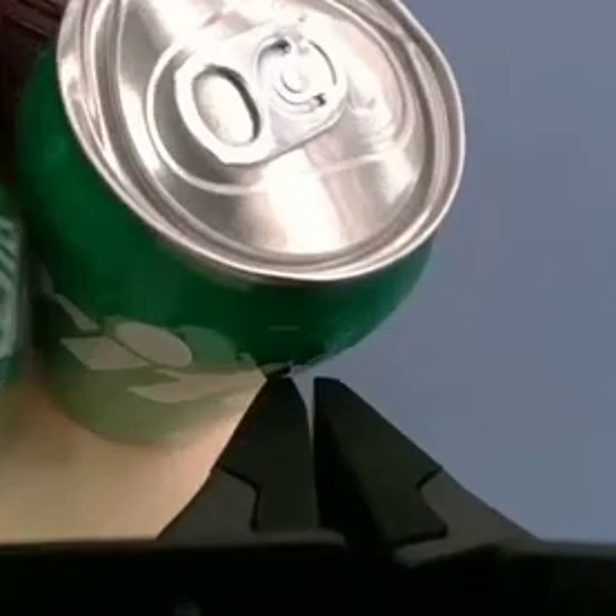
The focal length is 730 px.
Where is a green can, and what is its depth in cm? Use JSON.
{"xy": [241, 165], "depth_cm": 8.8}
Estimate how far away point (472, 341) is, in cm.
30.0
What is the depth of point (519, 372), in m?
0.30
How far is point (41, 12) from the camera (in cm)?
12.0
